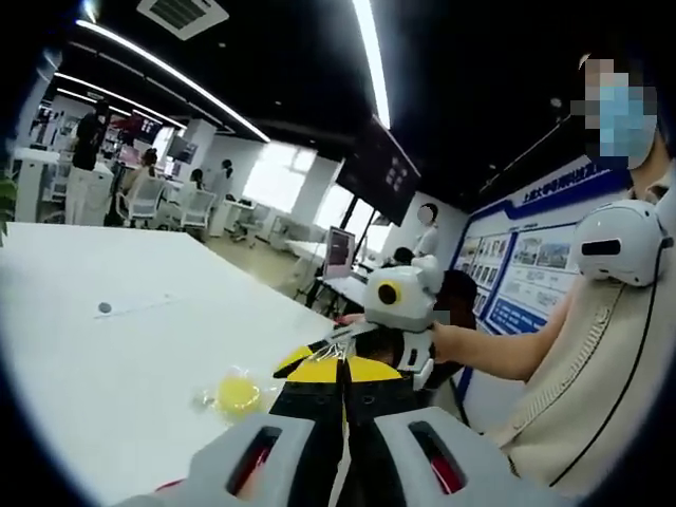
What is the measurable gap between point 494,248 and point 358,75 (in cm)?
283.3

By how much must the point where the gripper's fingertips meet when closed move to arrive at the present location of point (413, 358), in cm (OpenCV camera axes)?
(6.8, 4.5, 5.7)

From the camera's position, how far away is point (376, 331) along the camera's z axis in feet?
0.785

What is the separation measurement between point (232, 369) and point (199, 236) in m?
3.736

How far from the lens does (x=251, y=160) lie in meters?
5.311

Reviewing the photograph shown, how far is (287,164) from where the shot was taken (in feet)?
17.070

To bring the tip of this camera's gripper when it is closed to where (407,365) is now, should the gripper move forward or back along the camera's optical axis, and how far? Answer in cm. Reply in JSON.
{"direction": "forward", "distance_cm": 5.0}

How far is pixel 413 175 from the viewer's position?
1.168m

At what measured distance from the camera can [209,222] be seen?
11.461ft

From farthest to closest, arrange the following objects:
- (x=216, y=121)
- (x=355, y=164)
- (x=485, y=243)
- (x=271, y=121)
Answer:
(x=216, y=121) > (x=271, y=121) > (x=485, y=243) > (x=355, y=164)

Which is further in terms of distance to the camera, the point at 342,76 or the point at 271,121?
the point at 271,121

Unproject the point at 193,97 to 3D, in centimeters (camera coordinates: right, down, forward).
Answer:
(-351.9, -369.8, 342.0)

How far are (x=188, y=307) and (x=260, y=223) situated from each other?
4569mm

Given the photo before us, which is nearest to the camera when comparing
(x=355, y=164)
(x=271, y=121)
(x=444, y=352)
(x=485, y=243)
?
(x=444, y=352)

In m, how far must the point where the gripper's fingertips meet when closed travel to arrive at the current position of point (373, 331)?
0.125

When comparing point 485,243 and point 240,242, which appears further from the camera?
point 240,242

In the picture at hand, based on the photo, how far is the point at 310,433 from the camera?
0.046 m

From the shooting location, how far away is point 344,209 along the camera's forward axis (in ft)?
16.486

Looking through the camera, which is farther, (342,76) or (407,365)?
(342,76)

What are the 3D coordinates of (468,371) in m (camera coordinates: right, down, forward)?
(1.358, 1.265, 1.889)

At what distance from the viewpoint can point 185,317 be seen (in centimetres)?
45.1

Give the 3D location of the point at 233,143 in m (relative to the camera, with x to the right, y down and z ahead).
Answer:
(-3.163, -3.229, 5.397)

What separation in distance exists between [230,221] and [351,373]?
16.392ft

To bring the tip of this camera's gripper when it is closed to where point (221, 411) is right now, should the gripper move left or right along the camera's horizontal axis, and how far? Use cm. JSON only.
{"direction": "left", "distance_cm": 20.3}

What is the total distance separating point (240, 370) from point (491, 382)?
6.670 ft

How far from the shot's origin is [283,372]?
0.193 m

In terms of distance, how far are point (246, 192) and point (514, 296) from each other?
19.290 feet
